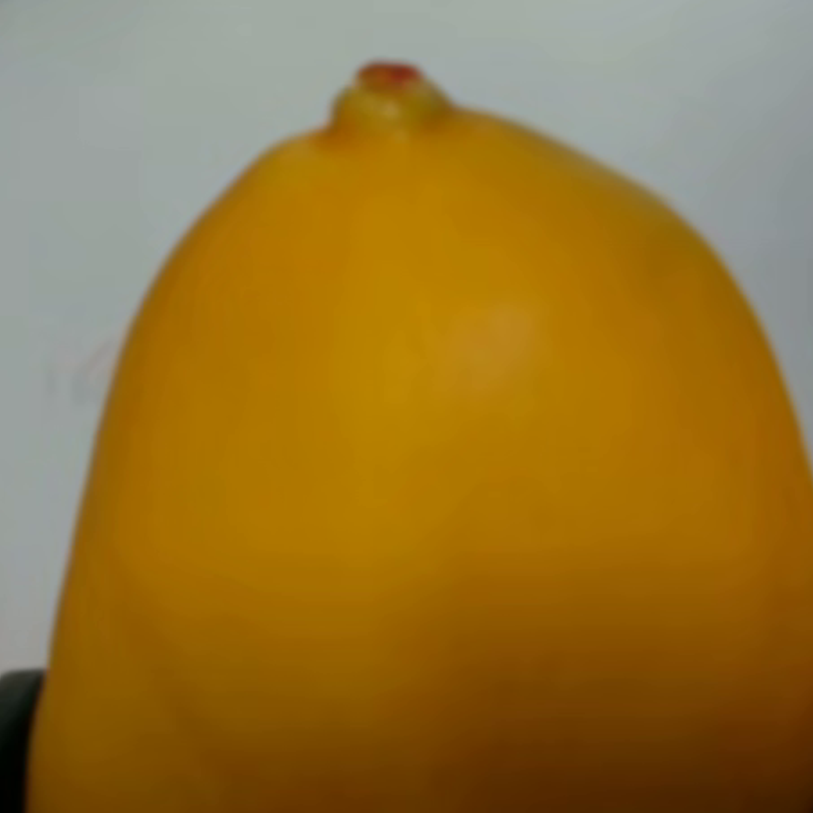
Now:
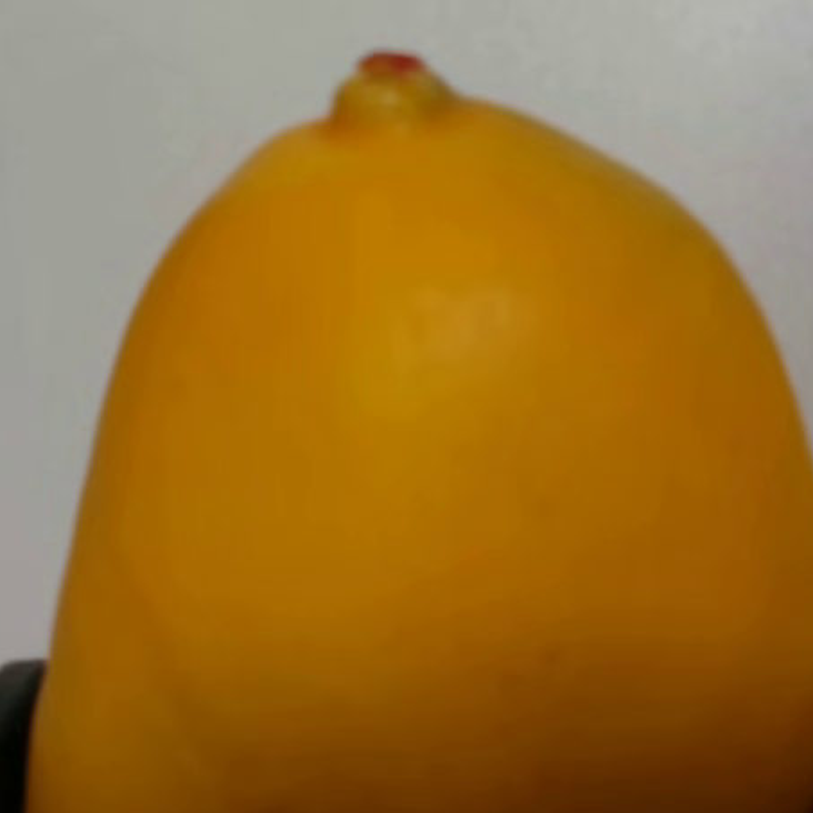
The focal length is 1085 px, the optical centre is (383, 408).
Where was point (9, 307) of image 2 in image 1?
[206, 84]
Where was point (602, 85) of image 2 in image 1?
out of view
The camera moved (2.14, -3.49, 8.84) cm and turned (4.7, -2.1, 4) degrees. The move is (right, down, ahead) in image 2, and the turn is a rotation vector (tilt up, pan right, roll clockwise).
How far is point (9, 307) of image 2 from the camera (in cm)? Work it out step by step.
Same point in image 1: (206, 84)
Lens distortion: small
Without the rotation = (206, 84) rotated by (-4.7, 2.1, -4) degrees = (231, 192)
Disparity in x = 231 − 9 = 222 px
Pixels from centre = 231 − 383 = -152 px
Depth = (focal length × move right − pixels from centre × move ahead) ÷ disparity = (1085 × 2.14 − (-152) × 8.84) ÷ 222 = (2321.9 − (-1343.68)) ÷ 222 = 3665.58 ÷ 222 = 16.5 cm
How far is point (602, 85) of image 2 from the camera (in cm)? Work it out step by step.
Same point in image 1: out of view, so can't triangulate
Depth by eye ≈ 15.2 cm
